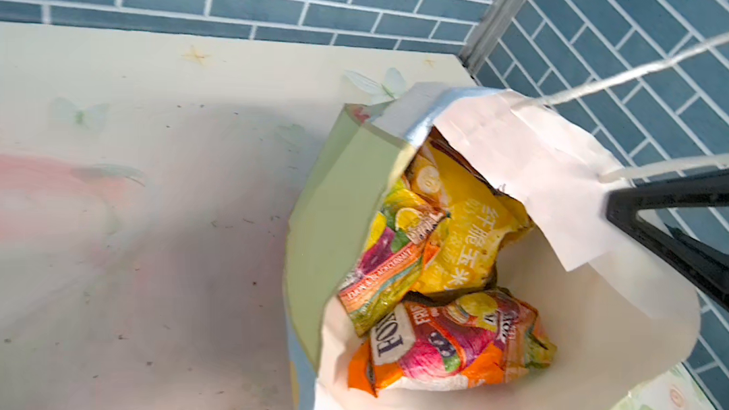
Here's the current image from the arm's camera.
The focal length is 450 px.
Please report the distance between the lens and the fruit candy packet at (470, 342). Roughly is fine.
29 cm
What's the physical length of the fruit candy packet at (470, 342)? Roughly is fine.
13 cm
